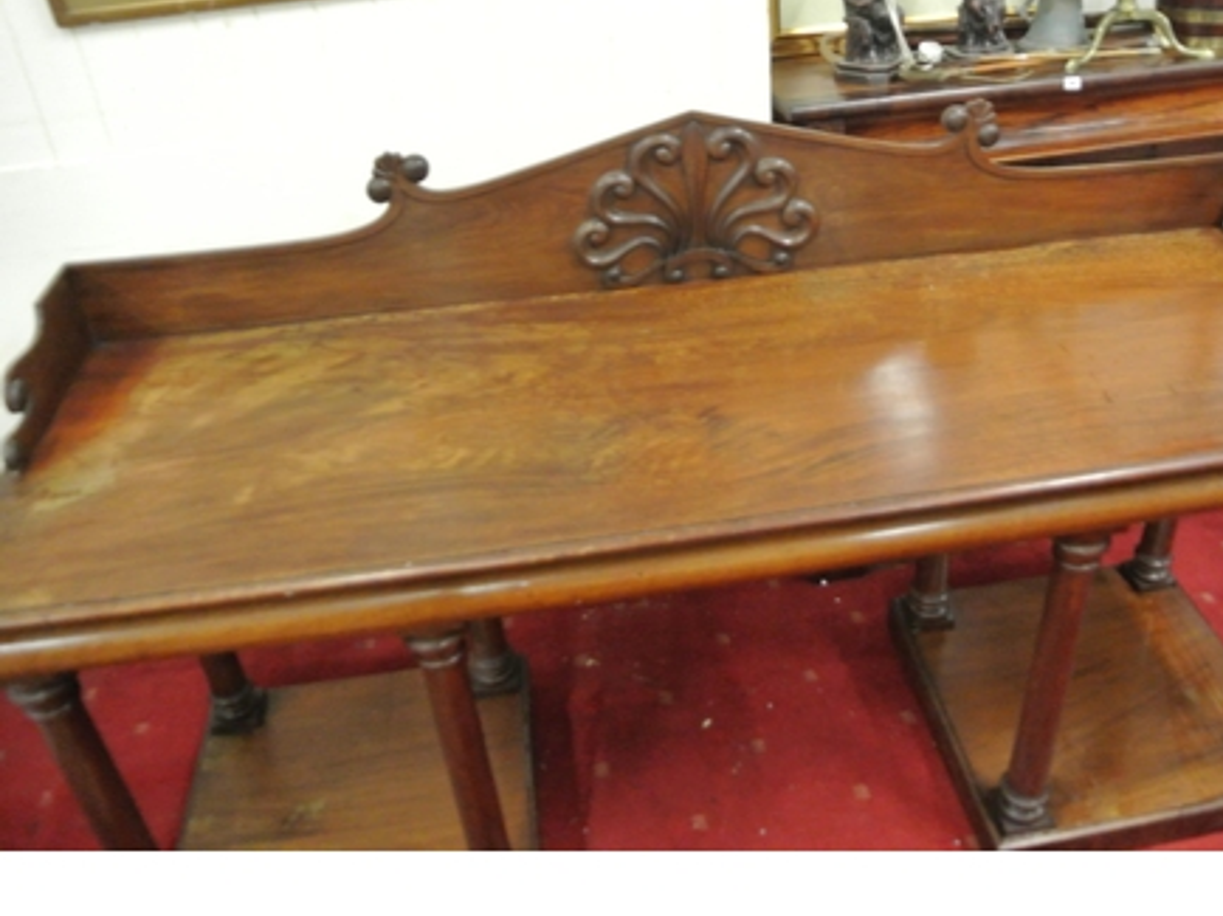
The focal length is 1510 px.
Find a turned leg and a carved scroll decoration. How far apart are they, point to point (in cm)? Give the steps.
Turned leg: at (1046, 686), depth ≈ 233.2 cm
Carved scroll decoration: at (694, 212), depth ≈ 248.9 cm
Difference across the image ≈ 92.4 cm
Depth difference = 248.9 - 233.2 = 15.7 cm
Distance = √(difference across the image² + depth difference²) = √(92.4² + 15.7²) = 93.7 cm
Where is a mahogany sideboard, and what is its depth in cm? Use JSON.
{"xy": [1072, 105], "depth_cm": 308.1}
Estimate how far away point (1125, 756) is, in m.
2.62
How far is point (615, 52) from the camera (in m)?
2.85
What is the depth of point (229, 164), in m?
2.80
